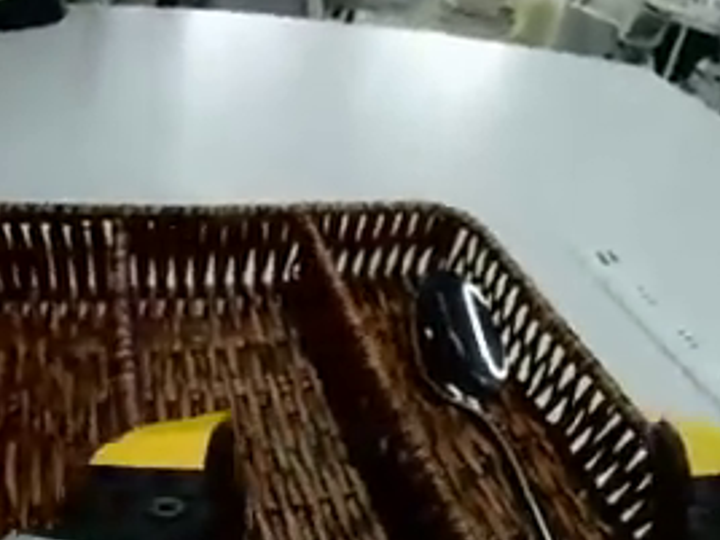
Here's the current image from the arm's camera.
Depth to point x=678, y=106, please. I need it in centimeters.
78.5 cm, roughly.
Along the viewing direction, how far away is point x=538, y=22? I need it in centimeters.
About 291.8 cm.
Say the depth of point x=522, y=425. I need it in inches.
Approximately 9.1 in.
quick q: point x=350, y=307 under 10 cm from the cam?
No
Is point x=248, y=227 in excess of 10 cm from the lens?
Yes
